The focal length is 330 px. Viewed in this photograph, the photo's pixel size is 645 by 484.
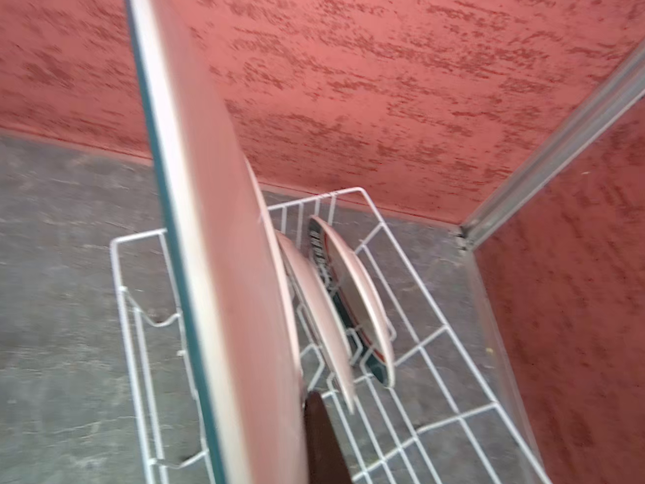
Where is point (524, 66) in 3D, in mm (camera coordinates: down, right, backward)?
(-219, 263, -464)

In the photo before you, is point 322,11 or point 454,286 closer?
point 322,11

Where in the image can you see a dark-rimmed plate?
(361,295)

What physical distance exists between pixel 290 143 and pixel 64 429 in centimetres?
45.2

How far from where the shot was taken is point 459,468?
443 millimetres

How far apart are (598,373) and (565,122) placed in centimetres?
33.0

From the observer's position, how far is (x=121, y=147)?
531 mm

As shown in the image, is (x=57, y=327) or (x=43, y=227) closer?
(x=57, y=327)

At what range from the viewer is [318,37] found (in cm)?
41.2

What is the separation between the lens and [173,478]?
339 mm

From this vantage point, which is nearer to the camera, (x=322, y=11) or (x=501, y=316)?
(x=322, y=11)

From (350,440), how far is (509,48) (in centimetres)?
49.6

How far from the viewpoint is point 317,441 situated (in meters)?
0.076

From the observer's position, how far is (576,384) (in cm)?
50.3

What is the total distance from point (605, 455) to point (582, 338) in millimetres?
128

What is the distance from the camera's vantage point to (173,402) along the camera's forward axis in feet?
1.220

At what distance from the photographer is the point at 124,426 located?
0.345 meters

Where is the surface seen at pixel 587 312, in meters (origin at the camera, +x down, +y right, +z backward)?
(0.088, 0.355, -0.502)
